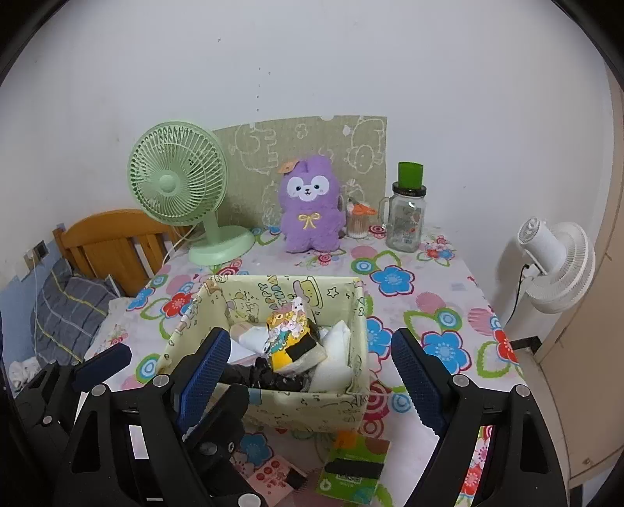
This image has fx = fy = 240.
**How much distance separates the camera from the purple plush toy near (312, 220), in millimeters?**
488 mm

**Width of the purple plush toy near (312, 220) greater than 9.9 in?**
no

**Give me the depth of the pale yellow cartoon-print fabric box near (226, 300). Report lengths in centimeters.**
31.4 cm

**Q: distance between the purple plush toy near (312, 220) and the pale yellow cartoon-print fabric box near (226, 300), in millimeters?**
254 mm

